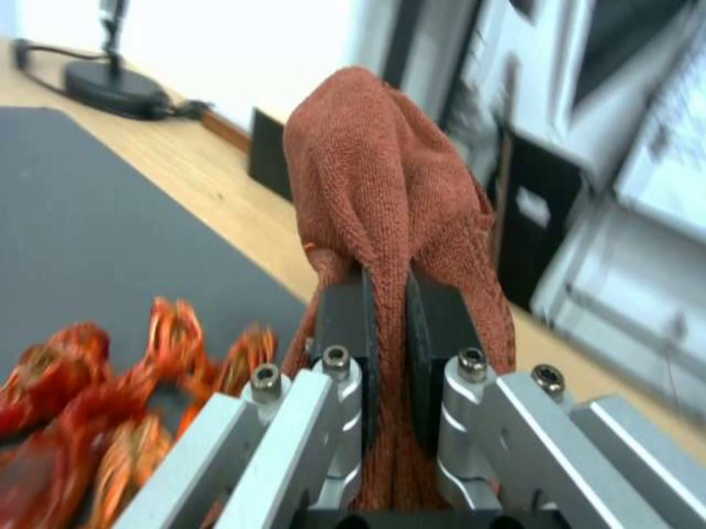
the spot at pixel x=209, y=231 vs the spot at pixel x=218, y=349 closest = the spot at pixel x=218, y=349
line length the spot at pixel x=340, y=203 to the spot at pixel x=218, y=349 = 195 mm
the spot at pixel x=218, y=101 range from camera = 708 mm
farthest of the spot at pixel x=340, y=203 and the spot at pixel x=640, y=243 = the spot at pixel x=640, y=243
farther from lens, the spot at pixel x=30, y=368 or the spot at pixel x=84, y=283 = the spot at pixel x=84, y=283
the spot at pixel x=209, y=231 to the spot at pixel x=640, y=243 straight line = 2899 mm
